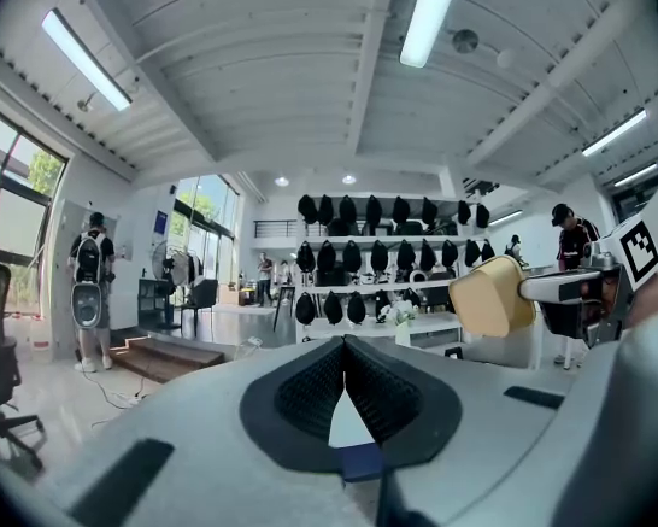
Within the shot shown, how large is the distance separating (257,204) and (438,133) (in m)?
6.09

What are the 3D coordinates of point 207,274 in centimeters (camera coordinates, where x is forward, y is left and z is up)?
(482.9, 353.4, -37.1)

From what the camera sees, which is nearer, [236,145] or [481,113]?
[481,113]

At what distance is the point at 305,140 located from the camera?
2.04 m

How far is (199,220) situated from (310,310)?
469.8 cm

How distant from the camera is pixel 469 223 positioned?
1574 mm

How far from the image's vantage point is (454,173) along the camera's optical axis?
6.820ft

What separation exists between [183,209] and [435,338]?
5.59 m

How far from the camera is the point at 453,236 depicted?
149.4 cm

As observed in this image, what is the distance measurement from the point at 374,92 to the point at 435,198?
1.23 m

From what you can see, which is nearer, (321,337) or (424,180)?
(321,337)

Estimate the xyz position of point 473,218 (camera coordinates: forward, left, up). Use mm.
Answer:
(1567, -1513, 443)

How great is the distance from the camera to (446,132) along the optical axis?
172.3 centimetres

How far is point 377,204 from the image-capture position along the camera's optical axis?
1468mm

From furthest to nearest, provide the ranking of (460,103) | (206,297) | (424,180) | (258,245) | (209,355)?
(258,245)
(424,180)
(206,297)
(209,355)
(460,103)

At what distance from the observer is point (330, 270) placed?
1.47 meters

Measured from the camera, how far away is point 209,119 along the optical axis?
1.51 meters

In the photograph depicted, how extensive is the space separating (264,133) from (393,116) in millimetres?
1559

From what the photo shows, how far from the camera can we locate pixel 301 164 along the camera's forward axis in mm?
2127

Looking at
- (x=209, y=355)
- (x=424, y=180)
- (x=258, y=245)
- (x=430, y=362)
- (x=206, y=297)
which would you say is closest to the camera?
(x=430, y=362)

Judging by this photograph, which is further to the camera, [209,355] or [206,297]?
[206,297]

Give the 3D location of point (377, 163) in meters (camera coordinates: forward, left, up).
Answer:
(2.134, -0.640, 1.312)

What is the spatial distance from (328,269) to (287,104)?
1.74 meters
